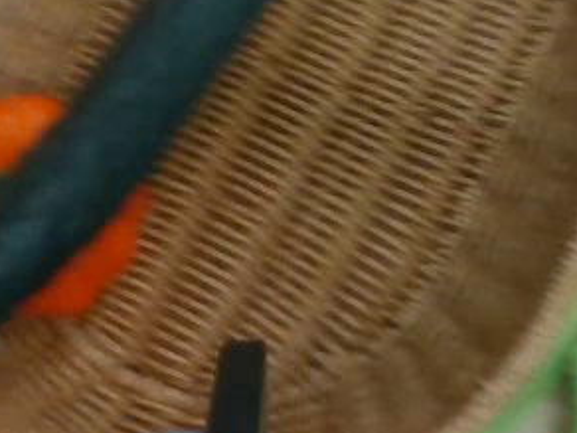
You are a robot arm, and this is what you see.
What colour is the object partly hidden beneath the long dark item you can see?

It is bright orange-red.

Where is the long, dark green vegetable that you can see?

In the basket

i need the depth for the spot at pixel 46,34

approximately 19 inches

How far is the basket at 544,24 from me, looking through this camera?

approximately 18 inches

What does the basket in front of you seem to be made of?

It seems to be made of woven wicker or a similar fibre.

